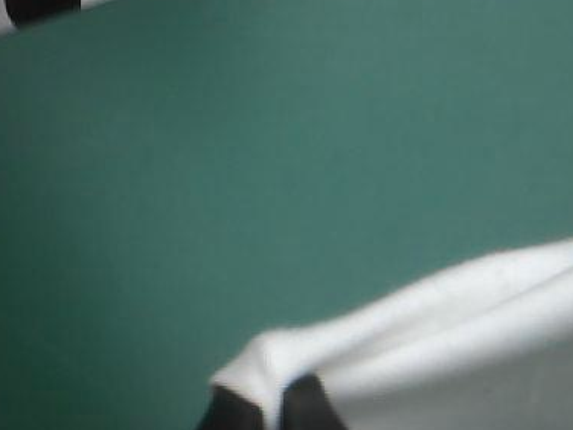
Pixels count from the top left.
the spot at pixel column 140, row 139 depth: 53.3 centimeters
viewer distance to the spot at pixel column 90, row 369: 46.0 centimeters
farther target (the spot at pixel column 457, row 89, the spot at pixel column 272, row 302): the spot at pixel column 457, row 89
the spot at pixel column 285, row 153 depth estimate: 53.0 centimeters
